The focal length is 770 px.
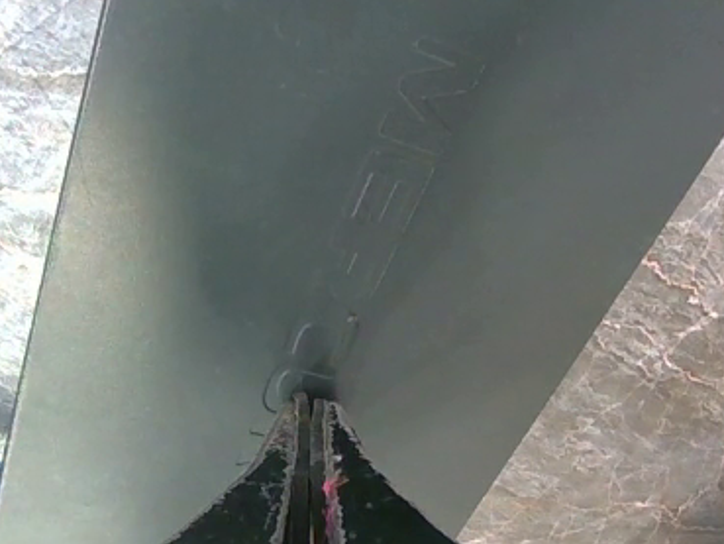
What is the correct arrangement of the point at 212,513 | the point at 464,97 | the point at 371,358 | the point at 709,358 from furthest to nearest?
the point at 709,358 > the point at 371,358 > the point at 464,97 > the point at 212,513

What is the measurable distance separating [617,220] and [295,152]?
0.058 meters

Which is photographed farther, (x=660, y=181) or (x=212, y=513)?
(x=660, y=181)

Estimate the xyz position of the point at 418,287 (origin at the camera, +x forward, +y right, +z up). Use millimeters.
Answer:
(140, 10, -3)

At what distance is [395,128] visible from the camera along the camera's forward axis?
0.126 meters

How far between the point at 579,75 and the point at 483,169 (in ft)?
0.069

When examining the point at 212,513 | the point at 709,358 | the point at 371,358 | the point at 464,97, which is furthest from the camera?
the point at 709,358

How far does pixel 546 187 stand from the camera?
0.439 feet

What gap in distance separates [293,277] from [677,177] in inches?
2.72

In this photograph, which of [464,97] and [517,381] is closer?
[464,97]

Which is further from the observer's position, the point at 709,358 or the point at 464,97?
the point at 709,358

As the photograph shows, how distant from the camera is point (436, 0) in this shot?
0.389ft

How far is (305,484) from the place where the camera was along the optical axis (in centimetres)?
10.3

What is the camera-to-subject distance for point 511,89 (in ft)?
0.412

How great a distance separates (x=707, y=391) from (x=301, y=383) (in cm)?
11.0

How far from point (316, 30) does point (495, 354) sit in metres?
0.068

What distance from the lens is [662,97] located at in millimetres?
130

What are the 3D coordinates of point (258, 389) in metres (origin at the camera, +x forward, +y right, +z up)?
(0.146, -0.020, -0.023)

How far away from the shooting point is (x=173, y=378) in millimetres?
143

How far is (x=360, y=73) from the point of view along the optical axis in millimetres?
122

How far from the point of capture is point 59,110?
0.454 feet

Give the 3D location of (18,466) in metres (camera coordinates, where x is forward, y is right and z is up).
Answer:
(0.149, -0.069, -0.039)

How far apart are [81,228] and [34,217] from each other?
2.6 centimetres
